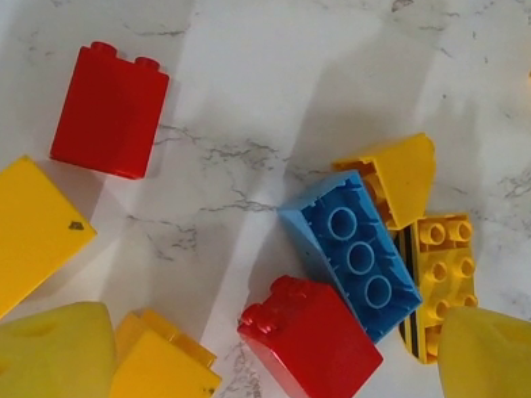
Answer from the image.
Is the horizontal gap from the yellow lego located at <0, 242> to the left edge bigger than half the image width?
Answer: No.
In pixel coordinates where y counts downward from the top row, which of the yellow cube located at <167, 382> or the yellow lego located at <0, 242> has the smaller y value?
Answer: The yellow lego.
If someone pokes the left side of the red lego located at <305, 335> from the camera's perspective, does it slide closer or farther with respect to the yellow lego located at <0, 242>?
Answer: Farther.
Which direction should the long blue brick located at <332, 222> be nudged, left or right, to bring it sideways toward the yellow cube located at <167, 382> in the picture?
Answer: Left.
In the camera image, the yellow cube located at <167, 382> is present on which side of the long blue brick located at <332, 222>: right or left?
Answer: Left.
